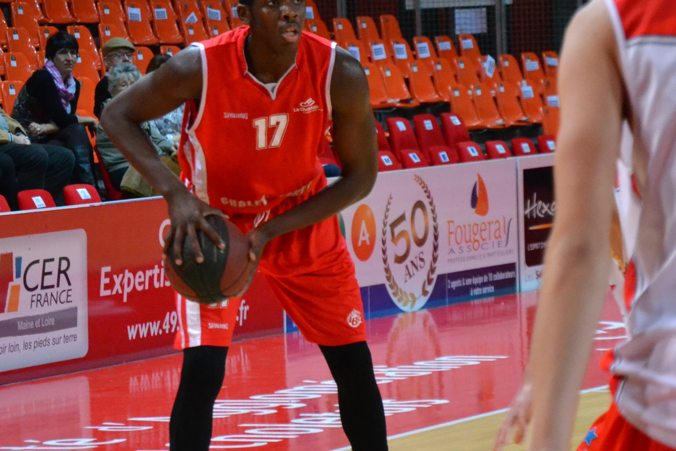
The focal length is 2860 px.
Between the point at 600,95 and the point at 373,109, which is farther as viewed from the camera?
the point at 373,109

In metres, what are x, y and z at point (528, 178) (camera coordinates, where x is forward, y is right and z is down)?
(22.10, 1.47, -0.37)

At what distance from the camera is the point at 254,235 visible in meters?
7.57

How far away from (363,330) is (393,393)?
20.5 ft

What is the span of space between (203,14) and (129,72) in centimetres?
1138

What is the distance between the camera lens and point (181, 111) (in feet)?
61.2

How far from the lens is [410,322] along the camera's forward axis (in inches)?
755

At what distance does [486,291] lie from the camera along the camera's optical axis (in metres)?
21.4

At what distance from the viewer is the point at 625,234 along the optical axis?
3.56 m

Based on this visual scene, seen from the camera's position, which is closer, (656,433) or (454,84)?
(656,433)

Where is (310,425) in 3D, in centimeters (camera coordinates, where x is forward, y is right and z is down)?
(1293, -12, 90)

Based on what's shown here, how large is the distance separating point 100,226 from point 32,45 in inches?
373

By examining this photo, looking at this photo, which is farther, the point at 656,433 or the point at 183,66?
the point at 183,66

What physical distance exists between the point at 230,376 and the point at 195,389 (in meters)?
7.87

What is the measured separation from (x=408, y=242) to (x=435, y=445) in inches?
317

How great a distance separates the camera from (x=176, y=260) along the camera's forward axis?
728cm

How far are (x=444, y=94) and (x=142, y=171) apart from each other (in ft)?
69.9

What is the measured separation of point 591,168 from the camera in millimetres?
3150

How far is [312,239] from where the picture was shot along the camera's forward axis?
7974mm

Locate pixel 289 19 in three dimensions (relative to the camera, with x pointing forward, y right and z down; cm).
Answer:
(769, -13, -55)

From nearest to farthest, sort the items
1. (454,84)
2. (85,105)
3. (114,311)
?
1. (114,311)
2. (85,105)
3. (454,84)

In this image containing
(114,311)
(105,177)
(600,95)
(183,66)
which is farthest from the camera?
(105,177)

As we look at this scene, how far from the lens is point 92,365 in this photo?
16302 mm
